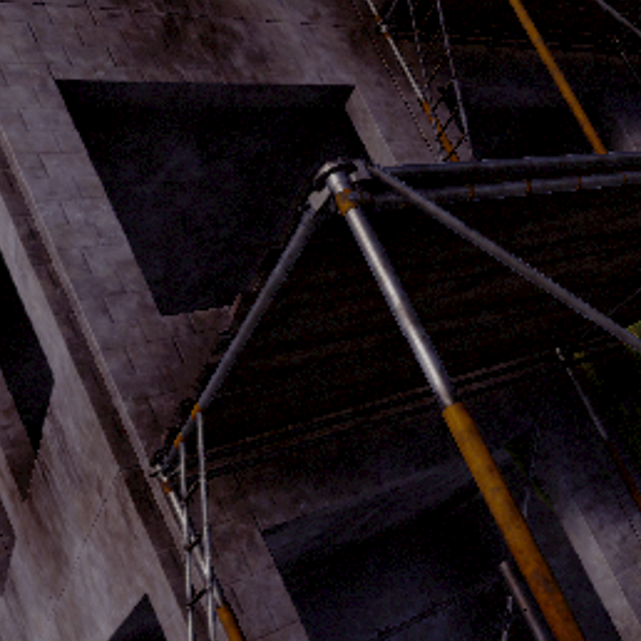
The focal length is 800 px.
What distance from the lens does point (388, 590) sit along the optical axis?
47.4 ft

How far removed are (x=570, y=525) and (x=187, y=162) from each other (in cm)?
576

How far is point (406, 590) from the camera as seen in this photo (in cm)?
1458

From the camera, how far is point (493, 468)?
8.73 feet

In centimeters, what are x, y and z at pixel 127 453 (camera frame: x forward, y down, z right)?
(587, 99, -131)

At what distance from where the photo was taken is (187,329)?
641 cm

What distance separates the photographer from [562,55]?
10.8 metres

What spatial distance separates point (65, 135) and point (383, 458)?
3.52 m

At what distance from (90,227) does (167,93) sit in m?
1.82

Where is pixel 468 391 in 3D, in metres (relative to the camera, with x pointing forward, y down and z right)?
(7.14, 0.67, 1.38)

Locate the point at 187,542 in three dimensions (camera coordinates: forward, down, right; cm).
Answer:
(471, 133, -75)

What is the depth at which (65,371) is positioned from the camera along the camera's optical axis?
6291 millimetres

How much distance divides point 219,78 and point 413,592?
10254 mm

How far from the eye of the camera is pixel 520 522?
8.47ft

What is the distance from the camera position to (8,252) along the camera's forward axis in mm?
6822

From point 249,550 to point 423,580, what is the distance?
1014cm

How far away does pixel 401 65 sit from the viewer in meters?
8.82

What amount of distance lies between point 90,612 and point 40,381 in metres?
5.81
